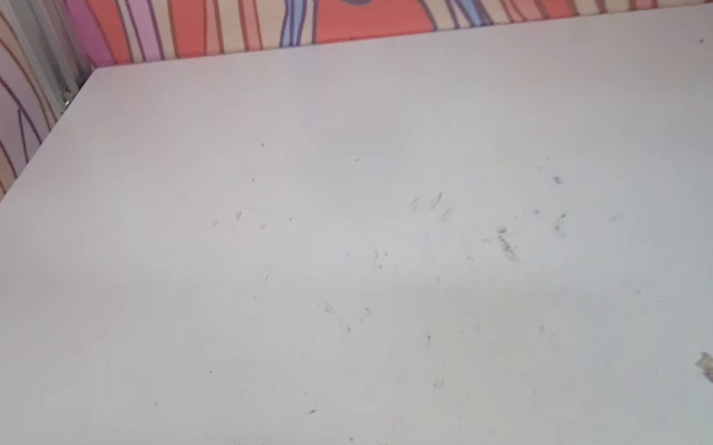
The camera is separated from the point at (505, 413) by 21.0 centimetres.
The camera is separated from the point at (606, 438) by 20.2 centimetres.
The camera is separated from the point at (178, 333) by 24.7 centimetres.
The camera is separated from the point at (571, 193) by 29.5 centimetres.
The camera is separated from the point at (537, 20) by 46.6 centimetres.
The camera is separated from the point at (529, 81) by 37.2 centimetres.
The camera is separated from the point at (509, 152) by 32.2 centimetres.
